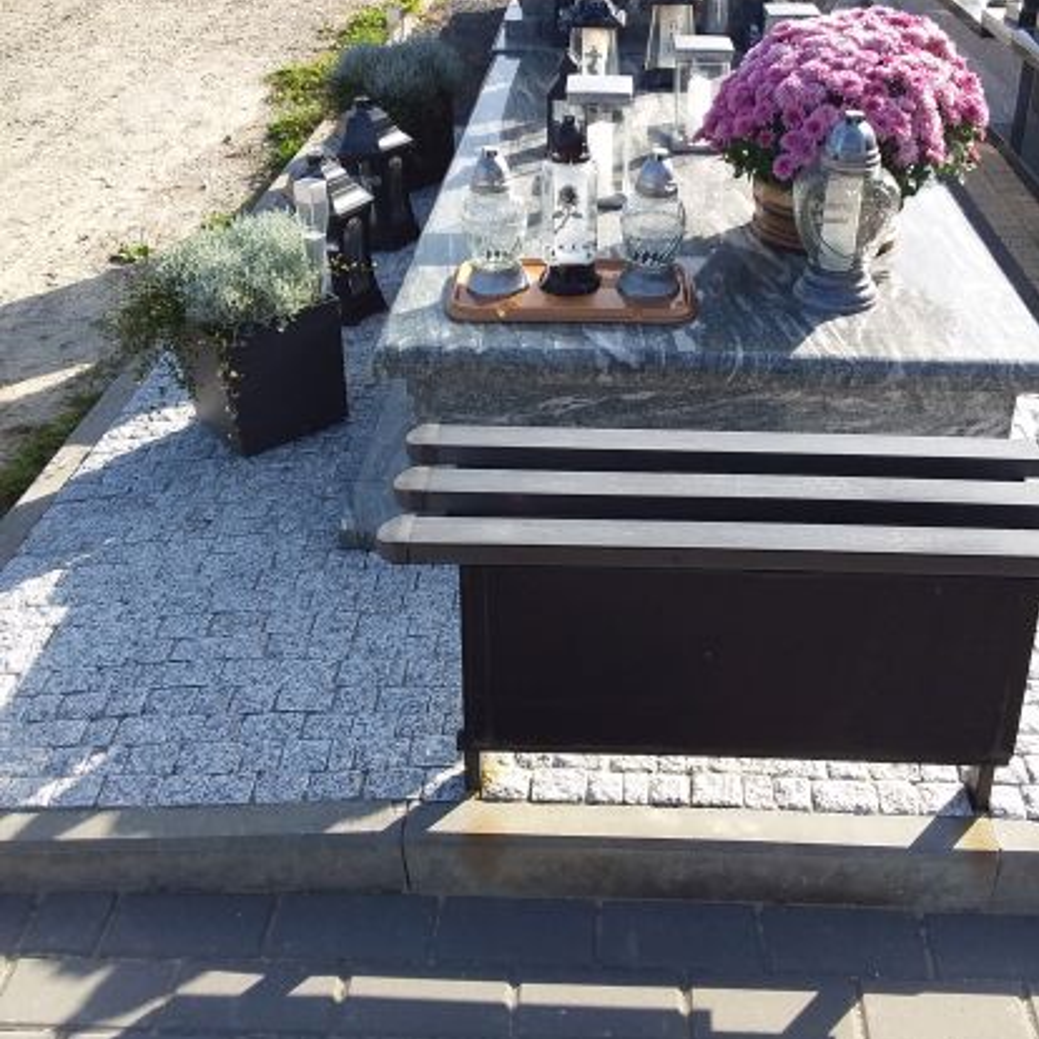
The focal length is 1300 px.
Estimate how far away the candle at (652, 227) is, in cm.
217.4
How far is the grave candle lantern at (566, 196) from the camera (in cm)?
223.0
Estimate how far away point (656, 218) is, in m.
2.119
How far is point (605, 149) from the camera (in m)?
2.554
